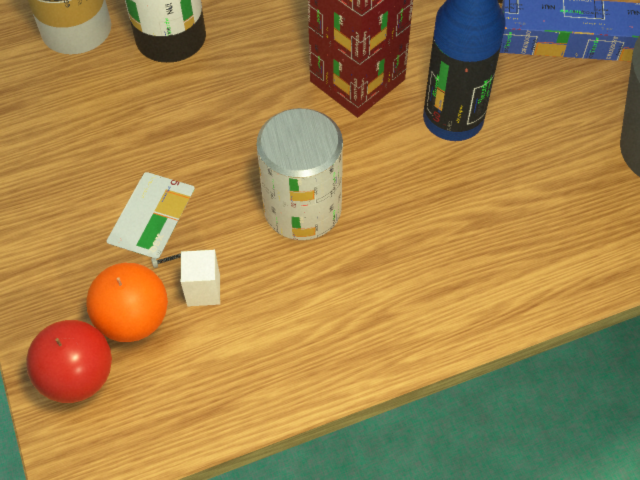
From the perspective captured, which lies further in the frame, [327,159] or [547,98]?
[547,98]

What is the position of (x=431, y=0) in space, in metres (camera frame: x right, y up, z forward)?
(0.123, 0.263, 1.050)

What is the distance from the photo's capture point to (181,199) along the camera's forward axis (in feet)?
3.00

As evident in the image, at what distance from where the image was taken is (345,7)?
853 millimetres

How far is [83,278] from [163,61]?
0.869 feet

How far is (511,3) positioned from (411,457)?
2.863 feet

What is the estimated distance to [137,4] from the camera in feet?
3.09

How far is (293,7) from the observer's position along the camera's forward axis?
1046mm

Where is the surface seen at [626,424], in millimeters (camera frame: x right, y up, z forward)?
(527, -317, 1641)

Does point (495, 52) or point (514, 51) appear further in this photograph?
point (514, 51)

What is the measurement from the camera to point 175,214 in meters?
0.91

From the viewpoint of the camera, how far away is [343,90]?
95.0cm

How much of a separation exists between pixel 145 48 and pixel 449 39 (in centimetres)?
33.8

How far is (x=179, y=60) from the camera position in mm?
1007

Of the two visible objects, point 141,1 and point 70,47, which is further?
point 70,47

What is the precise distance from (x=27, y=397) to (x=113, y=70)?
0.37m

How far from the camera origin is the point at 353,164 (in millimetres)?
936
